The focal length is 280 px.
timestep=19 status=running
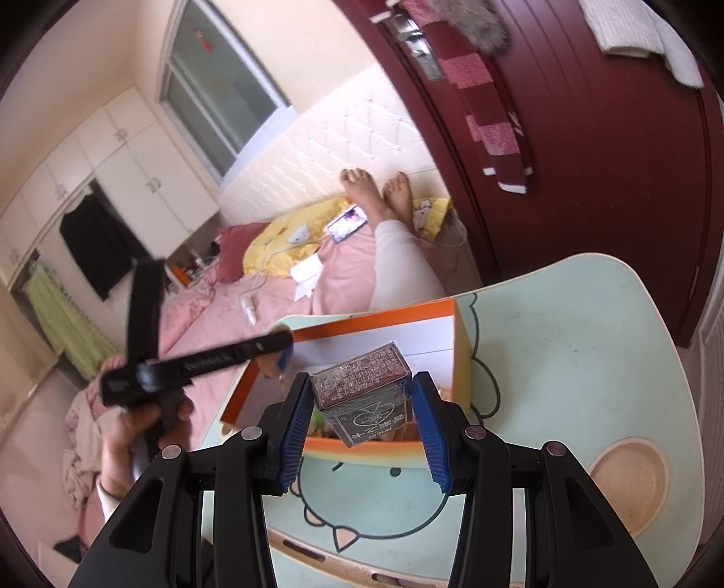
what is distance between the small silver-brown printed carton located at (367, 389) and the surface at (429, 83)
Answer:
The distance is about 690 mm.
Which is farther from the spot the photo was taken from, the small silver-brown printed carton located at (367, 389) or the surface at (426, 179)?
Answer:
My answer is the surface at (426, 179).
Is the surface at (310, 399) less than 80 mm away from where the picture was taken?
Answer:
no
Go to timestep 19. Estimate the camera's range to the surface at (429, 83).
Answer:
Roughly 484 mm.
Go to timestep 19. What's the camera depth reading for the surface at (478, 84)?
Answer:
Looks like 359 mm.
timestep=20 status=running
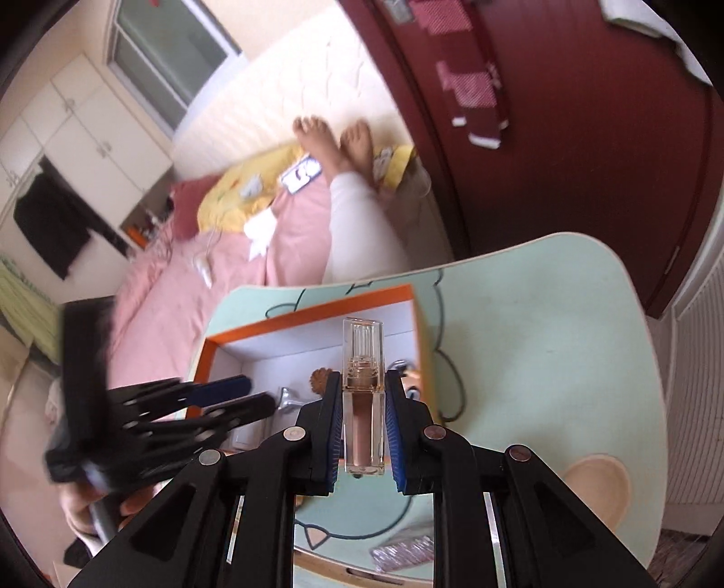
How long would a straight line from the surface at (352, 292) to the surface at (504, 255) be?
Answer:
That's roughly 175 mm.
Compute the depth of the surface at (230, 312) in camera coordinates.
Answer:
About 411 mm.
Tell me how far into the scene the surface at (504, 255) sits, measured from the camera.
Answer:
The surface at (504, 255) sits about 264 mm away.
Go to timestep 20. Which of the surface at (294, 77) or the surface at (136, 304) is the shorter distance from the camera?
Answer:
The surface at (294, 77) is the nearer one.
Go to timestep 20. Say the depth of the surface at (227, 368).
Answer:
301 mm from the camera.
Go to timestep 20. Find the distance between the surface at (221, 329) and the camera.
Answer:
Somewhere near 398 mm.
